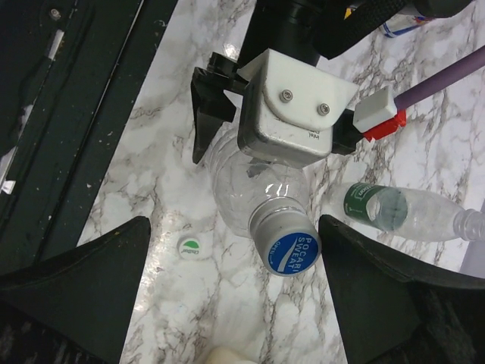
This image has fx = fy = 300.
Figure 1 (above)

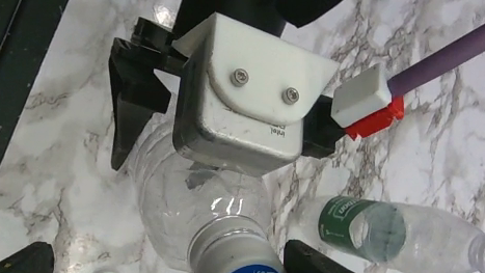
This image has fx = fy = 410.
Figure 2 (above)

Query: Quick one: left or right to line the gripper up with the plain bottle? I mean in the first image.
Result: right
